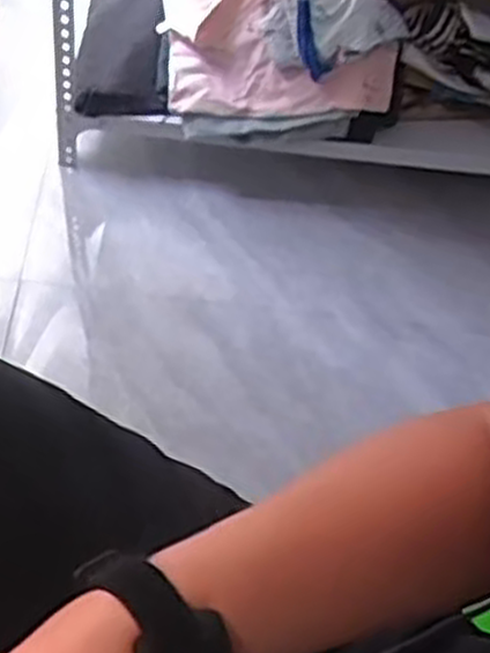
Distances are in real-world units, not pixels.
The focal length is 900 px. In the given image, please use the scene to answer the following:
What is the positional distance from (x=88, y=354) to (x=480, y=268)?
0.634 m

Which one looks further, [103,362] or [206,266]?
[206,266]

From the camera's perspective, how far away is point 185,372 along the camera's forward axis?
4.244 ft

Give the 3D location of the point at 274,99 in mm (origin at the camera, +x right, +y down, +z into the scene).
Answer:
(43, -332, 1315)

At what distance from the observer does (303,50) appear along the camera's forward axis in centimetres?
126.7

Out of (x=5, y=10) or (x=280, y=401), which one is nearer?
(x=280, y=401)

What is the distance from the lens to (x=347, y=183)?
1.432 m

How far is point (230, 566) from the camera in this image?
1.246ft

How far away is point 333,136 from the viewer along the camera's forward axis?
4.466 feet

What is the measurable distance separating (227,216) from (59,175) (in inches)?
11.07

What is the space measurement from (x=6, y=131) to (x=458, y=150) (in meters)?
0.717

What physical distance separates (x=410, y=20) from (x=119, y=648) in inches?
45.85

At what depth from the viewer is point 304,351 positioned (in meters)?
1.337

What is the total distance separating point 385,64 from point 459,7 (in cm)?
12.5

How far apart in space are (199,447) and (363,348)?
30.7cm

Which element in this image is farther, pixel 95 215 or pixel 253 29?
pixel 95 215

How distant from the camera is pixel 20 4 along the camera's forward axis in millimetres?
1476

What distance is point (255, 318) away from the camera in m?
1.356

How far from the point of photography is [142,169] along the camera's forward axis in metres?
1.434

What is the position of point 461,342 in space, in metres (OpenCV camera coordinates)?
(0.320, 0.022, 1.379)

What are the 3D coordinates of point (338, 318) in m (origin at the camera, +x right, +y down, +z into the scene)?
(0.138, -0.013, 1.375)
